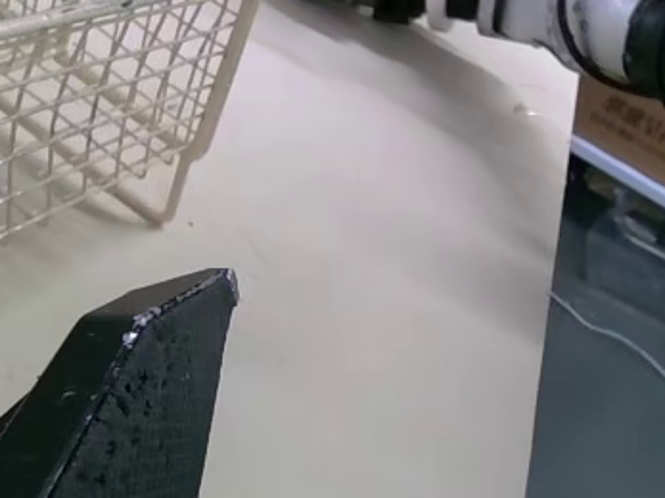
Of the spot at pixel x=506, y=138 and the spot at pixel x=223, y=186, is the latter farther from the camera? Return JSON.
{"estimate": false}

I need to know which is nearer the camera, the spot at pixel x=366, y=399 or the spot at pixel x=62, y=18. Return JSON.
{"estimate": "spot at pixel x=62, y=18"}

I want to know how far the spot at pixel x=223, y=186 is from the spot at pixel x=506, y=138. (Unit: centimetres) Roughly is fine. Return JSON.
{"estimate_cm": 19}

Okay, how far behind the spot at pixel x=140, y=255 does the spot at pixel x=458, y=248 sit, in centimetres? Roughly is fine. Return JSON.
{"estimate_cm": 7}

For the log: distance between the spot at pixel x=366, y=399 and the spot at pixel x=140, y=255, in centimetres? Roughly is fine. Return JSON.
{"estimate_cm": 9}

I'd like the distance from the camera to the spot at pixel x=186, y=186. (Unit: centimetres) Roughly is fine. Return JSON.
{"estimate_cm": 30}

